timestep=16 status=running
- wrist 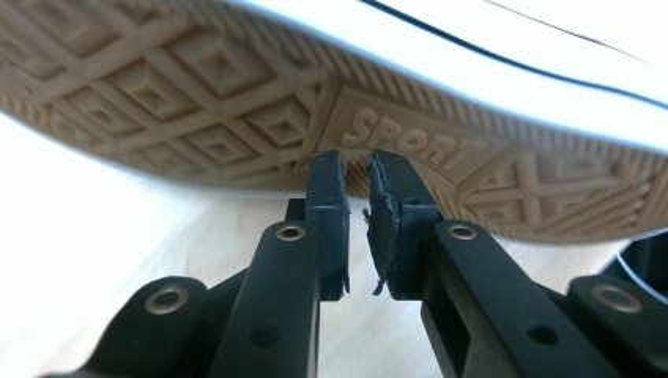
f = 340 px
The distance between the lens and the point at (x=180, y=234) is 14.7 centimetres.
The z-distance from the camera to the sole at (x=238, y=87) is 9.4 centimetres.
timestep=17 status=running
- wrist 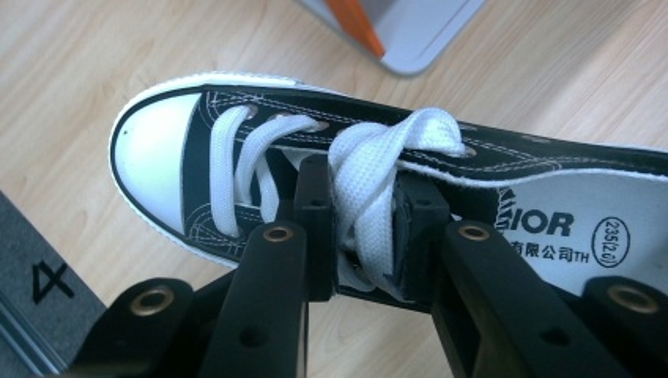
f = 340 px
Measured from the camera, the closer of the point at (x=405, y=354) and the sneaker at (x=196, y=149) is the sneaker at (x=196, y=149).
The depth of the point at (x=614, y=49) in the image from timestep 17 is 25.3 centimetres.
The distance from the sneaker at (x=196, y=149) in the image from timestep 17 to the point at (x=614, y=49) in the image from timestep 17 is 30.1 centimetres.
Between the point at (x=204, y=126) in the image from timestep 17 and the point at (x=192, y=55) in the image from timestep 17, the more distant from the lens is the point at (x=192, y=55) in the image from timestep 17.
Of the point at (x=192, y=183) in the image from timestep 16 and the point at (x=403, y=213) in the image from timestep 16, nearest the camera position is the point at (x=403, y=213) in the image from timestep 16.
